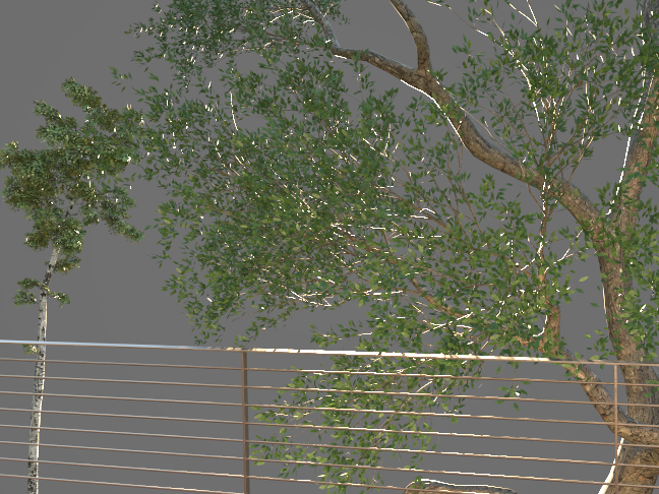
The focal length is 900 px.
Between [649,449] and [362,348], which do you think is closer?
[362,348]

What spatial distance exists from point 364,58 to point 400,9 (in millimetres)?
942

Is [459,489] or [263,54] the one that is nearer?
[263,54]

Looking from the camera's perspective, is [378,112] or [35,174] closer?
[378,112]

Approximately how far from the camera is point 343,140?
7392 millimetres

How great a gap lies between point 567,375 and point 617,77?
2.16 metres

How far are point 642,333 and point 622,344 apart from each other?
4.91m

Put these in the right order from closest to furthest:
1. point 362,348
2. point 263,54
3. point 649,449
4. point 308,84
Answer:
1. point 362,348
2. point 263,54
3. point 308,84
4. point 649,449

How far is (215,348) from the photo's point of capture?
4215mm

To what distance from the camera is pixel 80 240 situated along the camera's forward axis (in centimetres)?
2160

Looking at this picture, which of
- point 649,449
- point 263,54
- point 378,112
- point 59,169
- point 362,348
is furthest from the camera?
point 59,169

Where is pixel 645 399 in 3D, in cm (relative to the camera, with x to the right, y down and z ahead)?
(399, 194, 1110)

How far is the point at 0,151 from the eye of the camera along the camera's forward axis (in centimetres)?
2243

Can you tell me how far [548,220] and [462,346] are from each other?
1974 mm

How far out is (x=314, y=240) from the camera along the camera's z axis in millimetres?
9702

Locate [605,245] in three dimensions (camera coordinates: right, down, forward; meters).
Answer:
(2.03, -0.01, 6.46)

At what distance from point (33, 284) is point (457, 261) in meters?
17.1

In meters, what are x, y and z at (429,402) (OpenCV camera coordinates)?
(0.85, 1.31, 7.57)

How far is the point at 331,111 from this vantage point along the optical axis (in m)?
7.58

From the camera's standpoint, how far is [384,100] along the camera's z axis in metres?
8.96

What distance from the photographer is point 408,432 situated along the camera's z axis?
3.91 metres

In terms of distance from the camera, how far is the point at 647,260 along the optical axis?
604 centimetres

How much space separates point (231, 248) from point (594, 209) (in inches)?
184
